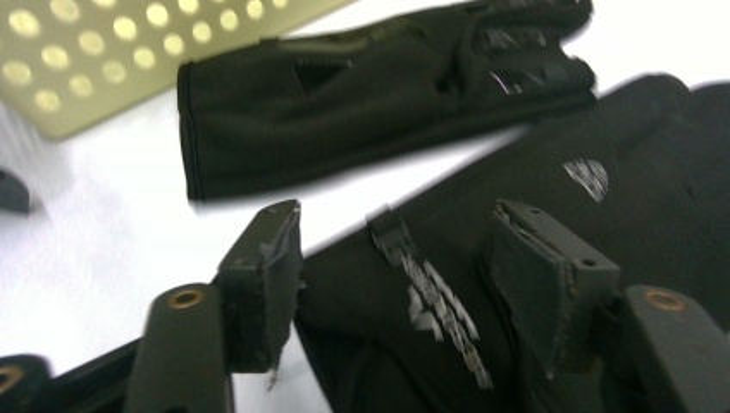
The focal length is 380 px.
**Question:** Is the surface at (x=183, y=128) more in the foreground than the surface at (x=214, y=267)? True or false?
**Answer:** false

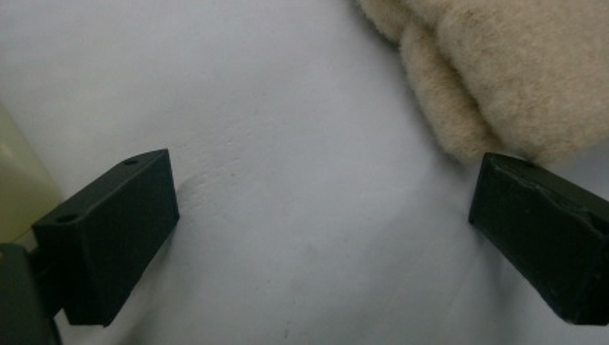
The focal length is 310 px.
**Question:** Is the surface at (x=243, y=302) more in the foreground than the surface at (x=351, y=75)? True or false?
**Answer:** true

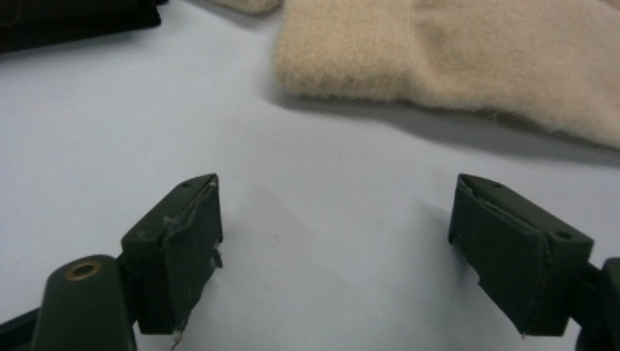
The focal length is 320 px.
**Question:** Is the surface at (x=184, y=56) more in the foreground than the surface at (x=87, y=224)? True or false?
**Answer:** false

